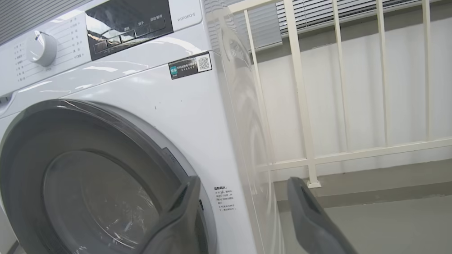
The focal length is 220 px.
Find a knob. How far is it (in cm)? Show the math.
Position in the image: (41, 48)
Edge pixels: (35, 63), (47, 33)
Span in pixels = √((47 - 35)² + (63 - 33)²) = 32 px
Physical span ≈ 5.3 cm
Distance from the camera = focal length · physical span / span in pixels = 220 · 5.3 / 32 = 36.4 cm
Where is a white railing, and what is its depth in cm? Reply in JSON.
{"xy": [352, 155], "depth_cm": 106.0}
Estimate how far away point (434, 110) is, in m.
0.957
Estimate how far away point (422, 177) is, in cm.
101.1
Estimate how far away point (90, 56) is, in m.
0.354
